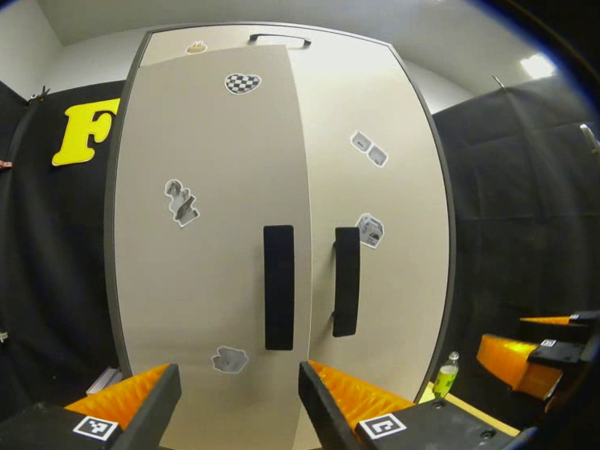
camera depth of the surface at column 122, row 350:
236 mm
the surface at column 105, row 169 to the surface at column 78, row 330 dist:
680 mm
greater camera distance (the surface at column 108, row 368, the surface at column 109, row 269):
The surface at column 108, row 368
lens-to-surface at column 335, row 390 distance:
103 mm
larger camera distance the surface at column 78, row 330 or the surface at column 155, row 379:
The surface at column 78, row 330
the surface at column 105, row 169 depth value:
691 mm
